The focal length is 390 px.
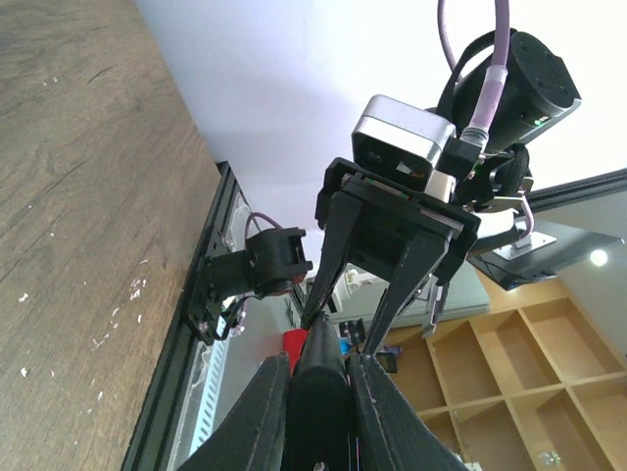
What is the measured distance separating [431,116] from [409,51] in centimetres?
58.0

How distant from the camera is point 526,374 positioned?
3.471 m

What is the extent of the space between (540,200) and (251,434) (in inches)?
38.58

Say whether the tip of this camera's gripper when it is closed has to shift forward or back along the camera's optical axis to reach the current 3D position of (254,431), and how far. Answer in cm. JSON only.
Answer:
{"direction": "back", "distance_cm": 3.5}

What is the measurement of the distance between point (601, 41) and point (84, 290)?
0.865m

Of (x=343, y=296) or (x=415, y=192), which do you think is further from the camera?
(x=343, y=296)

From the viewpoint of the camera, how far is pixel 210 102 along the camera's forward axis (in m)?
0.715

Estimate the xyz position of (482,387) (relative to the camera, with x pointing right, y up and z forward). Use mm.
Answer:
(1514, -1358, 3496)

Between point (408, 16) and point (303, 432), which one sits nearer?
point (303, 432)

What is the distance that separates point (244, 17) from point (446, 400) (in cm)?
359.7

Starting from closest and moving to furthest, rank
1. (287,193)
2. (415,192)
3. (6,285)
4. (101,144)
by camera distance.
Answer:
(415,192), (6,285), (101,144), (287,193)

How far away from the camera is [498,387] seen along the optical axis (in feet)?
11.369

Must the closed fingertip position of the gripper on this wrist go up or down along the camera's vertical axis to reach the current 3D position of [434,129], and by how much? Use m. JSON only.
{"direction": "up", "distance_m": 0.087}

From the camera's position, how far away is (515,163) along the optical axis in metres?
0.297

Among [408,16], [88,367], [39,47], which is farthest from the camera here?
[408,16]

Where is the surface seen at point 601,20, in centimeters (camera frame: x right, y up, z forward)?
(47.6, 36.7, 63.9)

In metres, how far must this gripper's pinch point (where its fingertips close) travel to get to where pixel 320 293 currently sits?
0.117

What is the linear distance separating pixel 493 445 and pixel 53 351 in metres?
3.773

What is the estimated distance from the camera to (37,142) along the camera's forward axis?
12.88 inches

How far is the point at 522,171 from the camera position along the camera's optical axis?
305 millimetres

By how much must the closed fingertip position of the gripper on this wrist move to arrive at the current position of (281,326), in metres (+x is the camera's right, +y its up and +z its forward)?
(-0.082, -0.163, 0.777)

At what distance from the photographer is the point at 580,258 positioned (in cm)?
76.7

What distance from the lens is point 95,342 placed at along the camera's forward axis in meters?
0.333

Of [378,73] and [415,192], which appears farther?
[378,73]

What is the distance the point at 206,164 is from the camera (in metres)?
0.686

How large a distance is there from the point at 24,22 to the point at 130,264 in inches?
9.57

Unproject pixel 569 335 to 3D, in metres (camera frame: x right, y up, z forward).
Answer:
(2.388, -0.909, 3.595)
